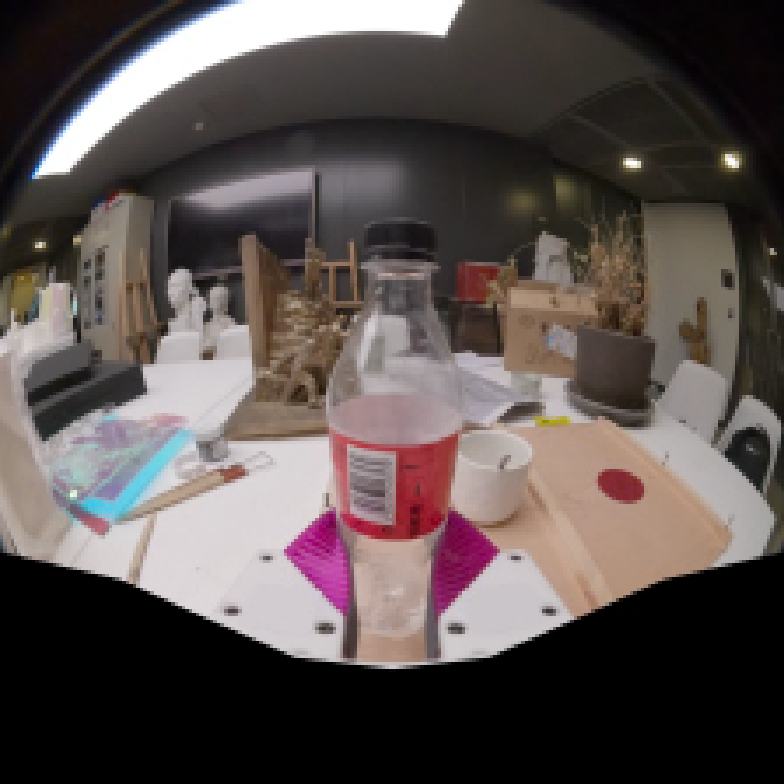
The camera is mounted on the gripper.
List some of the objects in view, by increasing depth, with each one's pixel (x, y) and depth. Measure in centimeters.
- white ceramic cup: [488, 495], 29.2 cm
- wooden handled tool: [229, 474], 39.6 cm
- small glass jar: [211, 446], 42.8 cm
- potted dried plant: [614, 362], 53.6 cm
- cardboard box: [540, 334], 87.3 cm
- white chair: [232, 344], 143.5 cm
- white chair: [190, 344], 153.2 cm
- white plaster bust: [187, 302], 193.3 cm
- white plaster bust: [218, 295], 205.8 cm

